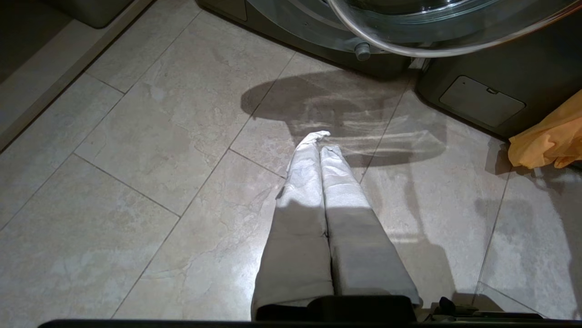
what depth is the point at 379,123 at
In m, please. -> 0.834 m.
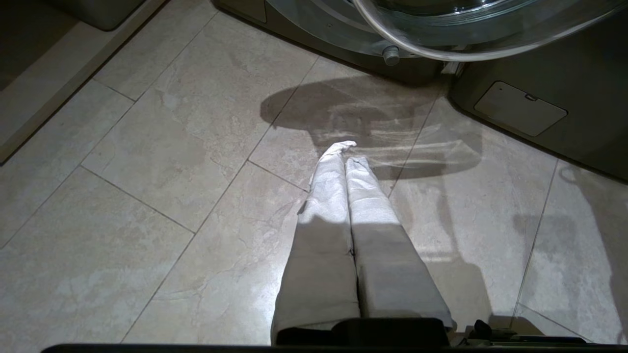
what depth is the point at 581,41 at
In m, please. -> 0.544 m.
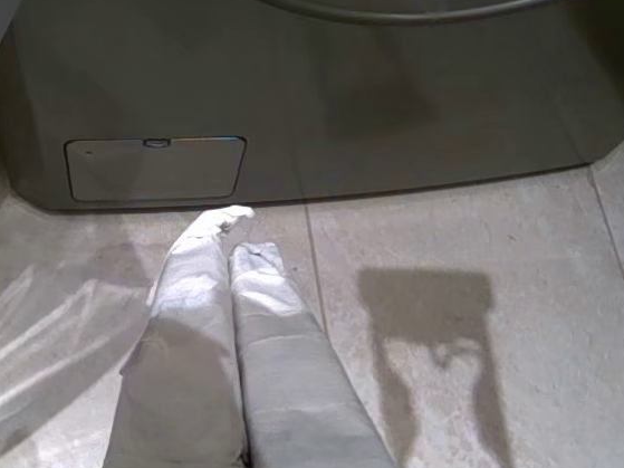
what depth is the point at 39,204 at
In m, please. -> 0.738 m.
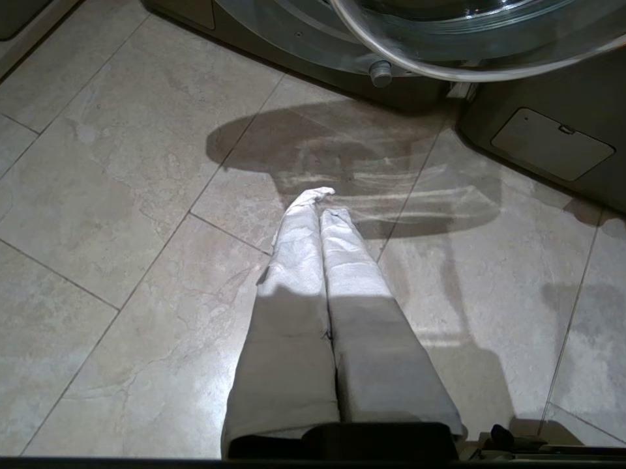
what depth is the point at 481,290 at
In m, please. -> 0.773 m.
